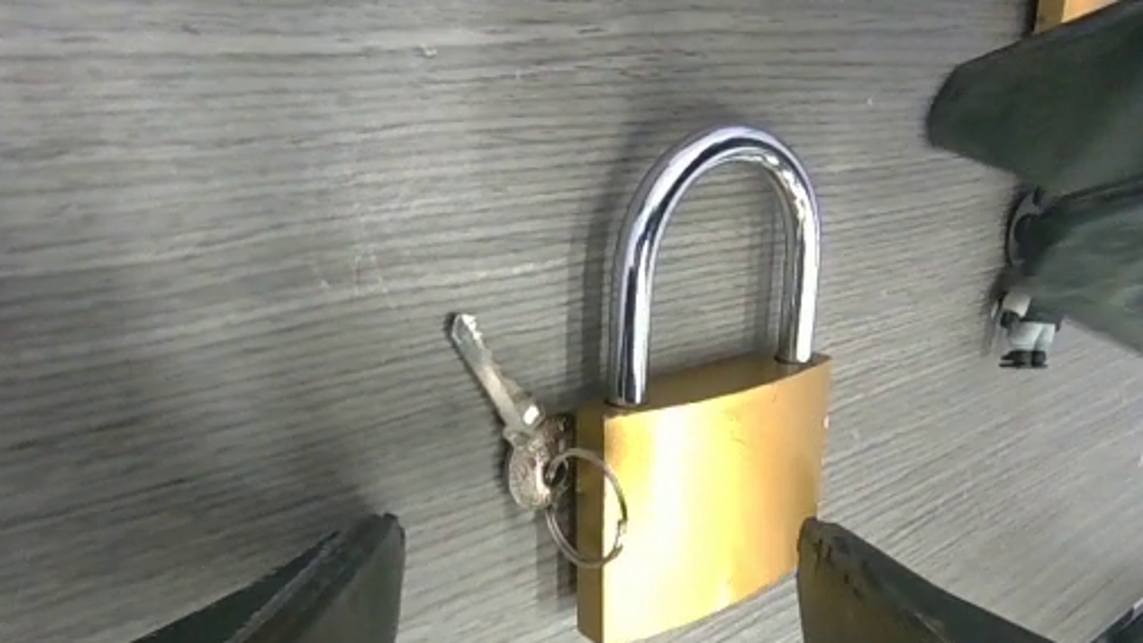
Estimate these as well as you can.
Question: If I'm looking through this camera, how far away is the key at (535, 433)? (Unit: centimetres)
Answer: Estimated at 16.7 centimetres.

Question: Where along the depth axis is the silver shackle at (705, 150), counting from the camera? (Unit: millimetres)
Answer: Around 162 millimetres.

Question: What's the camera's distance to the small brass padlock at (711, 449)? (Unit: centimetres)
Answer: 17.7 centimetres or so.

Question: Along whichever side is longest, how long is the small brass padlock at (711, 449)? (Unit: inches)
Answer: Around 3.9 inches, longest side.

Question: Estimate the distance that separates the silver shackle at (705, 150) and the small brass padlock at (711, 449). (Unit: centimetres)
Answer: roughly 5.7 centimetres

